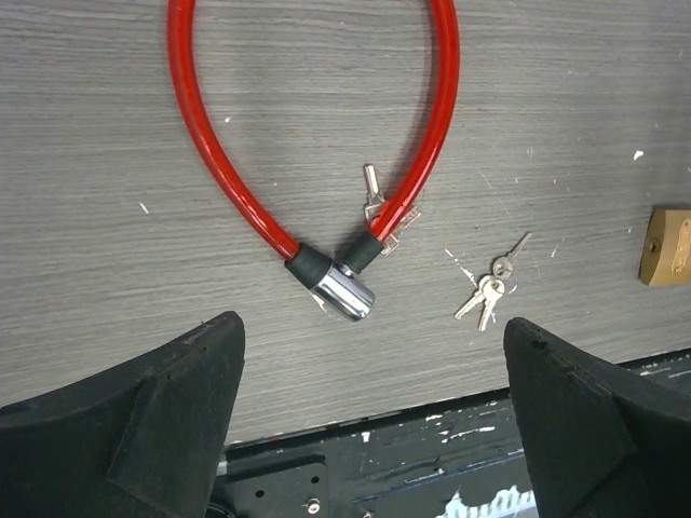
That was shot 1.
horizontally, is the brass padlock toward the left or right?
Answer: Right.
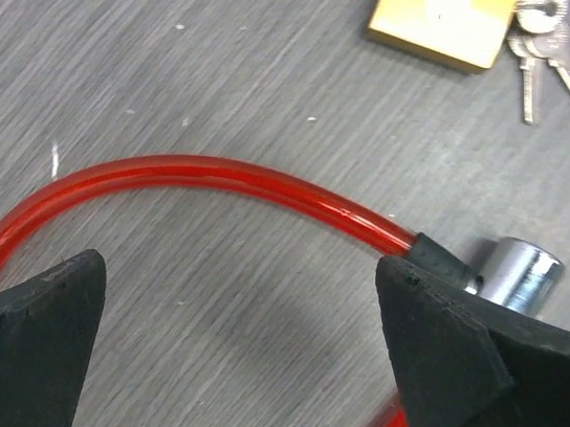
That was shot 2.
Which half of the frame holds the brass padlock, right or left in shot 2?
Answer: Right.
